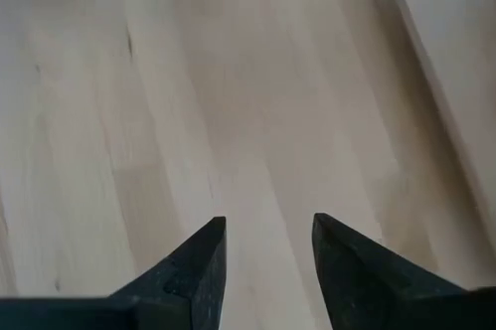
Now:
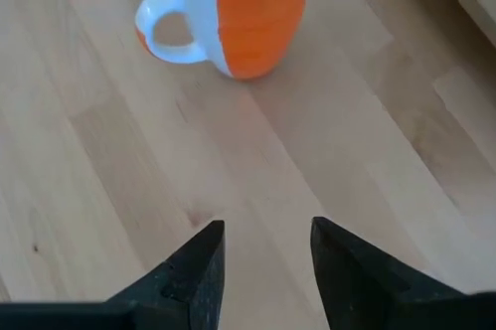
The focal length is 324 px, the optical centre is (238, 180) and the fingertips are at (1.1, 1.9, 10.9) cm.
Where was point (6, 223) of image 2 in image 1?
[36, 257]
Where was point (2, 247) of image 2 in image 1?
[27, 278]
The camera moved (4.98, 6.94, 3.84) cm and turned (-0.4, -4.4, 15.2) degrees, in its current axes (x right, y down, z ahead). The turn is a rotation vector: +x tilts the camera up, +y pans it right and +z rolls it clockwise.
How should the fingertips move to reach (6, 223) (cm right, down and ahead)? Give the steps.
Same point in image 1: (36, 257)
Lens distortion: small
With the camera's turn undone = (36, 257) rotated by (0.4, 4.4, -15.2) degrees = (94, 297)
Shift in x = 94 - 6 = 88 px
Pixels from centre = 94 - 238 = -144 px
Depth = (focal length * move right - pixels from centre * move ahead) / shift = (324 * 4.98 - (-144) * 3.84) / 88 = (1613.52 - (-552.96)) / 88 = 2166.48 / 88 = 24.6 cm
Right of the camera: about -17.8 cm
Down from the camera: about 3.3 cm
From the fingertips = (right, down, depth) - fingertips = (-17.8, 3.3, 24.6) - (1.1, 1.9, 10.9) = (-18.9, 1.4, 13.7) cm
If I closed now, would that point be between the fingertips? no
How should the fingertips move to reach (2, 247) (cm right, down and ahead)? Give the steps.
Same point in image 1: (27, 278)
Lens distortion: small
With the camera's turn undone = (27, 278) rotated by (0.4, 4.4, -15.2) degrees = (92, 318)
Shift in x = 92 - 2 = 90 px
Pixels from centre = 92 - 238 = -146 px
Depth = (focal length * move right - pixels from centre * move ahead) / shift = (324 * 4.98 - (-146) * 3.84) / 90 = (1613.52 - (-560.64)) / 90 = 2174.16 / 90 = 24.2 cm
Right of the camera: about -17.9 cm
Down from the camera: about 5.0 cm
From the fingertips = (right, down, depth) - fingertips = (-17.9, 5.0, 24.2) - (1.1, 1.9, 10.9) = (-19.0, 3.1, 13.3) cm
If I closed now, would that point be between the fingertips? no
